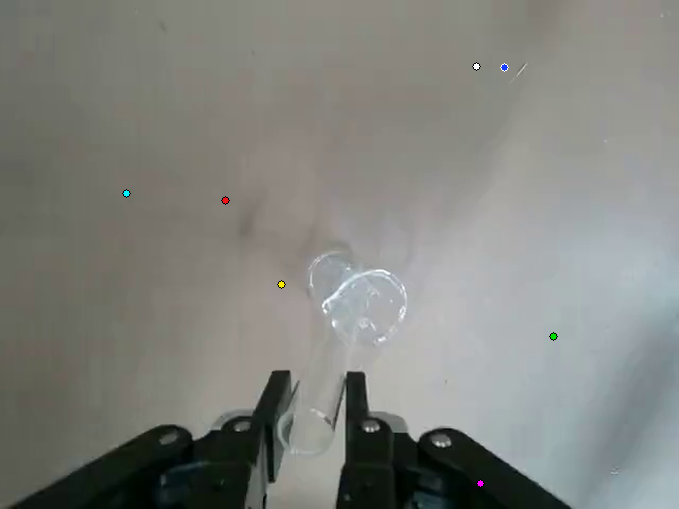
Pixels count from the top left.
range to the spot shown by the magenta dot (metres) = 0.09
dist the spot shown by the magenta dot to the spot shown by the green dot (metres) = 0.35
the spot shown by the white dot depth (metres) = 0.28
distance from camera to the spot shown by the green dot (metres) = 0.39
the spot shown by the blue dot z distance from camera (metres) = 0.29
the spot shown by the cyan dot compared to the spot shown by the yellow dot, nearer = spot shown by the cyan dot
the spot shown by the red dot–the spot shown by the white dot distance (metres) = 0.19
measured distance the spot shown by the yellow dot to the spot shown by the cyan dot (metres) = 0.11
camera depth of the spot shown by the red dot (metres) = 0.25
